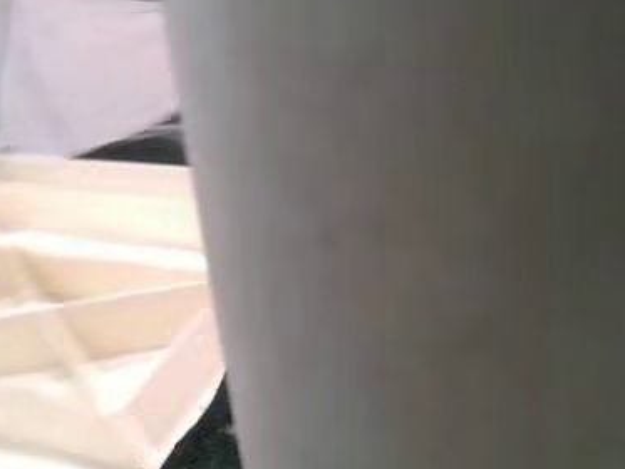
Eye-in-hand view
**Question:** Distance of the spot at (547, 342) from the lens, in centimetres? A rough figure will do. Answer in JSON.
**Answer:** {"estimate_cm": 5}

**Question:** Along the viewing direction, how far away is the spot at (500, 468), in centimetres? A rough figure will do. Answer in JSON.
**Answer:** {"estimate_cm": 5}

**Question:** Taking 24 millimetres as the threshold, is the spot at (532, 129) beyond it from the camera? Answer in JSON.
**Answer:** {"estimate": true}

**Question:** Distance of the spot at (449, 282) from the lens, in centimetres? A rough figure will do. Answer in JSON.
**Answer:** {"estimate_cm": 5}

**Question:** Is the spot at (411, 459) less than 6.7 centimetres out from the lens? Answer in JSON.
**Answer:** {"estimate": true}

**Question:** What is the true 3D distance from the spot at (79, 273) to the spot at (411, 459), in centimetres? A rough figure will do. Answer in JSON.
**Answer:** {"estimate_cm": 33}

